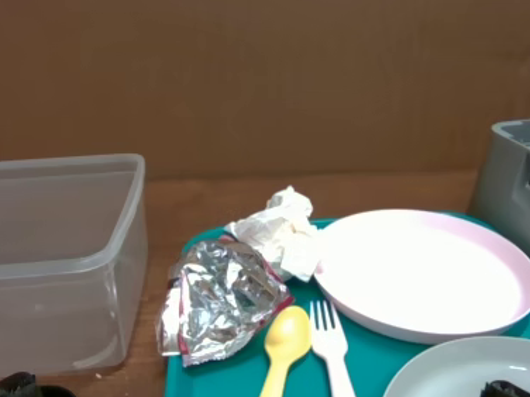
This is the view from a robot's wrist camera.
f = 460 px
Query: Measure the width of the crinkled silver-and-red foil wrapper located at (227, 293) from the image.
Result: About 9.5 cm, judging by the image.
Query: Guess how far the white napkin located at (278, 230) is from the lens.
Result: Maybe 37.8 cm.
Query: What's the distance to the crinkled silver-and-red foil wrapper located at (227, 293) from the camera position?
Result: Around 32.2 cm.
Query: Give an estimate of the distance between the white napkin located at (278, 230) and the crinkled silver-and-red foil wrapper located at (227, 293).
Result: 8.1 cm or so.
